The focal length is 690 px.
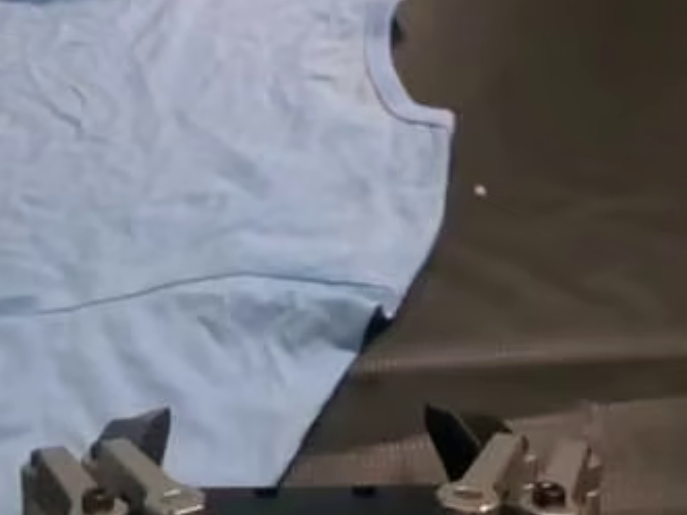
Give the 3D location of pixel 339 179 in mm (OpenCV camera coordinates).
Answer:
(-3, -40, 356)

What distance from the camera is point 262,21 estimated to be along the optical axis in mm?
475

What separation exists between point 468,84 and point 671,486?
25.0 centimetres

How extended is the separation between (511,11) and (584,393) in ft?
0.969

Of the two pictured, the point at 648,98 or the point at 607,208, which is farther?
the point at 648,98

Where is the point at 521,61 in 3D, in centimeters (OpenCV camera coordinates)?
(10.7, -11.9, 42.9)

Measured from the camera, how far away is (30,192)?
355 millimetres

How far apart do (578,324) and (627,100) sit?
166 mm

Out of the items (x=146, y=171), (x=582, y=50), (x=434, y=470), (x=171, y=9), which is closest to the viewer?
(x=434, y=470)

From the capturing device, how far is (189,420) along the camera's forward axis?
26.0 centimetres

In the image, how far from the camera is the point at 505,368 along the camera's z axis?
11.00 inches

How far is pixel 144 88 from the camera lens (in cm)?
42.2

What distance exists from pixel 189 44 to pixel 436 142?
0.632 ft

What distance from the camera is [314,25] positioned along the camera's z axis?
1.528ft

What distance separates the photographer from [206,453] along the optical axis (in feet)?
0.826

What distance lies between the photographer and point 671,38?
440 mm

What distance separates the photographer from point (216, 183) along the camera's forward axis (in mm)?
354

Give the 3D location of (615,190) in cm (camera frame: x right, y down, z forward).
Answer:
(13.1, -3.3, 34.8)

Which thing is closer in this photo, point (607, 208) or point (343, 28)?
point (607, 208)

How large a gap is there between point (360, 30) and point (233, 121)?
4.86 inches

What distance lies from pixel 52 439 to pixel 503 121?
28.2 cm

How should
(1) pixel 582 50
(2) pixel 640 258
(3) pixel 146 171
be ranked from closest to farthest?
(2) pixel 640 258 → (3) pixel 146 171 → (1) pixel 582 50

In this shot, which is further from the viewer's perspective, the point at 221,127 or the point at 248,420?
the point at 221,127
